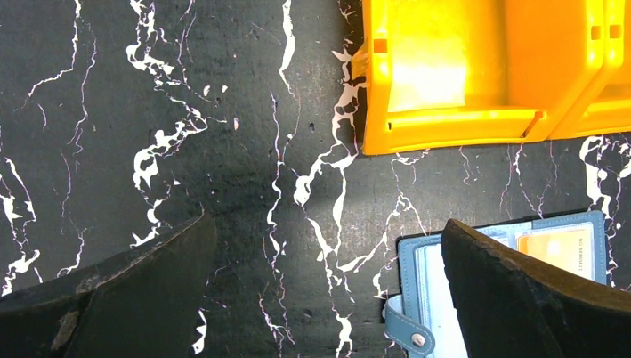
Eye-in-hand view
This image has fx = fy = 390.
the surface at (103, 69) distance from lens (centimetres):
25.4
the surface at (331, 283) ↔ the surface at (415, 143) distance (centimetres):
11.7
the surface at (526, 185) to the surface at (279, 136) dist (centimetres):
18.4
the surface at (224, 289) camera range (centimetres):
27.4
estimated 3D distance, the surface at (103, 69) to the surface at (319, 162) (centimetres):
15.3
